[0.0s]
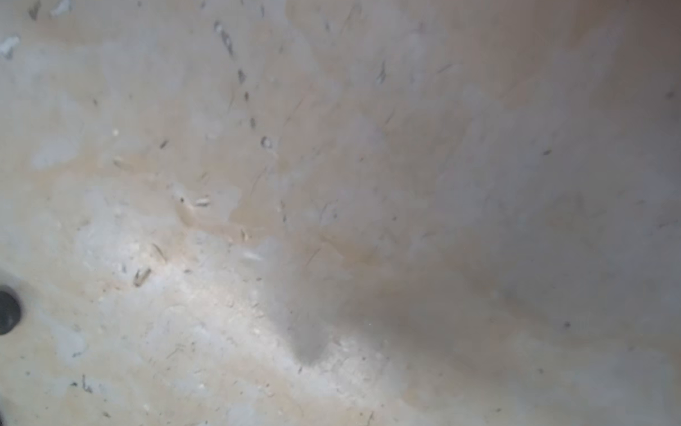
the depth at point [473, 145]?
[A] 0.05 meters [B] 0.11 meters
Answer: B
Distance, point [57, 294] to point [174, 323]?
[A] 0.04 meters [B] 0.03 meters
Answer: A
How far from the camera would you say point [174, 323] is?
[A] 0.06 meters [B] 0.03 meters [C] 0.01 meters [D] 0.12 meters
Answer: D
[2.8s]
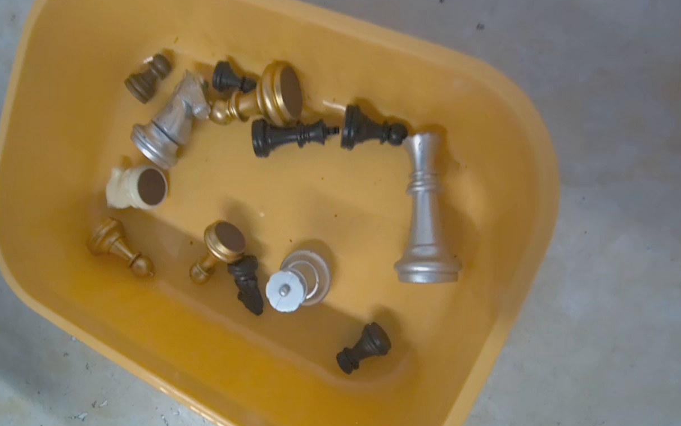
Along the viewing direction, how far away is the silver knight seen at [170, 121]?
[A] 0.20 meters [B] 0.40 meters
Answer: A
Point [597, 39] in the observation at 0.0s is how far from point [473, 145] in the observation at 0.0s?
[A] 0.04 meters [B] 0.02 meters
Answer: A
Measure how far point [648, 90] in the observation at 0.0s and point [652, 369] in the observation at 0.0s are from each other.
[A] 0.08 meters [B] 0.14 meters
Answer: A
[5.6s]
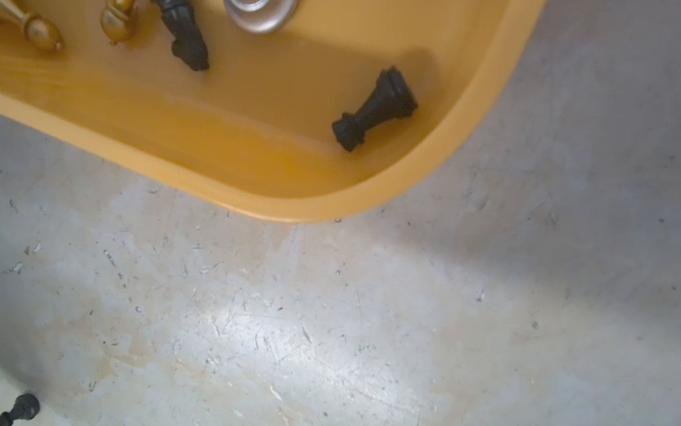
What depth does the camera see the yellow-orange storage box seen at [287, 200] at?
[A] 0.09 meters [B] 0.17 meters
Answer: A
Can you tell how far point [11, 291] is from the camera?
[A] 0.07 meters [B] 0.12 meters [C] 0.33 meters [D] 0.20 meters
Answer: D
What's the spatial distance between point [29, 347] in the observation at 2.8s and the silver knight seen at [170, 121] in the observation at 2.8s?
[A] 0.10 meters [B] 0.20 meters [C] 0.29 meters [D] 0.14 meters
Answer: B
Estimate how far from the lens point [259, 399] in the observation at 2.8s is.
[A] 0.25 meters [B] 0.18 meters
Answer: B
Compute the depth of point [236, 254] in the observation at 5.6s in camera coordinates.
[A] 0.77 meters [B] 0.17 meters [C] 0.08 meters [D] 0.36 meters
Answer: B
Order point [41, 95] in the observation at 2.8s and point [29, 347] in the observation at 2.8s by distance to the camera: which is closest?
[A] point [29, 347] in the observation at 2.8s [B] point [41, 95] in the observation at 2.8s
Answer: B
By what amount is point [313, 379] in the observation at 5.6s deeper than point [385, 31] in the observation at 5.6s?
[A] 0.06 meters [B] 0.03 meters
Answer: B
